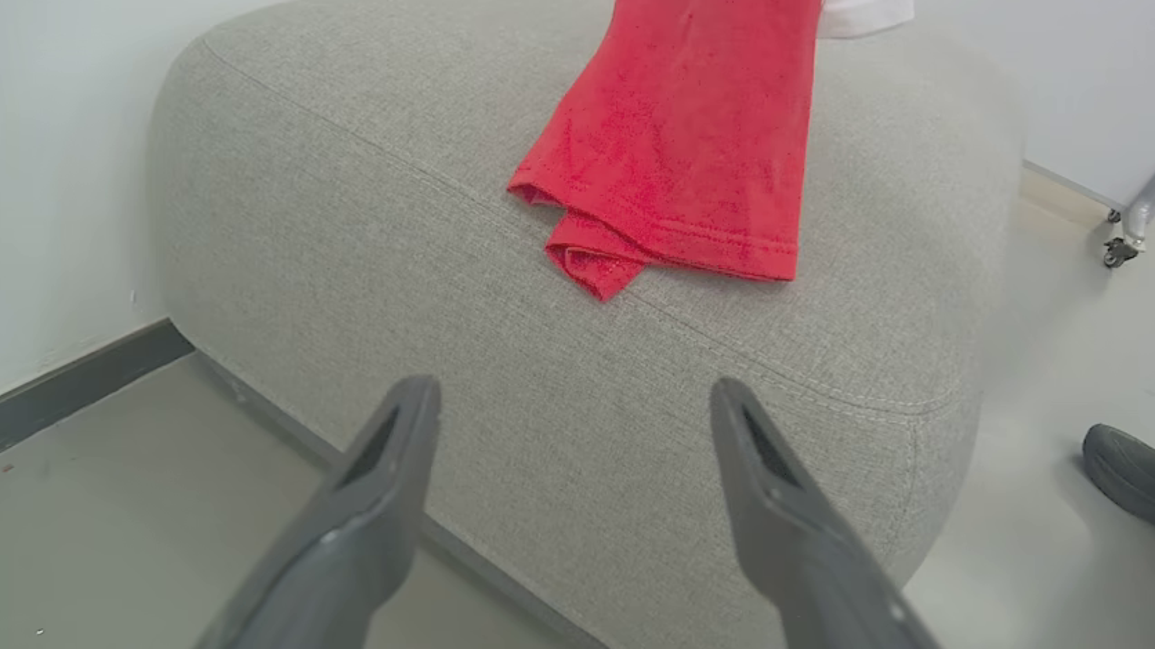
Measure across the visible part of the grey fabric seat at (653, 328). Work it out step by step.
Real span: about 52.4 cm
Edges: (153, 227), (977, 394)
Span in pixels = sqrt((977 - 153)^2 + (394 - 227)^2) = 841 px
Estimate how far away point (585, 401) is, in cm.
34.5
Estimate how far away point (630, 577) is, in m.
0.382
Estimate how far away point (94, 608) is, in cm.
46.3
